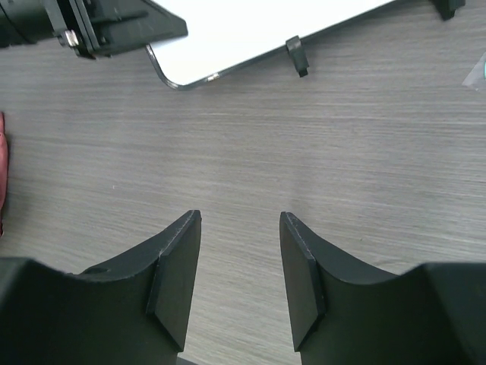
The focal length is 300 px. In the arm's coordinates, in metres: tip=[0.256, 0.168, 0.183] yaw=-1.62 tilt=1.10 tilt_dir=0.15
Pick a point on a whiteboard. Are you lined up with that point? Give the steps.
Whiteboard: at (231, 33)
Where the gripper would land if lowered straight down: (301, 229)
Offset right in the image: about -0.044 m
Offset up in the image: about 0.178 m
Image right, in the arm's axes = (cos(yaw), sin(yaw)) = (cos(-1.62), sin(-1.62)) = (-0.049, -0.999)
Image up, in the arm's axes = (-sin(yaw), cos(yaw)) = (0.999, -0.049)
Move = offset right * image right + offset up * image up = -0.044 * (-0.049, -0.999) + 0.178 * (0.999, -0.049) = (0.180, 0.035) m
New position = tip + move = (0.256, 0.168) + (0.180, 0.035) = (0.436, 0.203) m
Length of the move = sqrt(0.180^2 + 0.035^2) = 0.183 m
Lined up (within 0.02 m)? 0.183 >= 0.02, so no
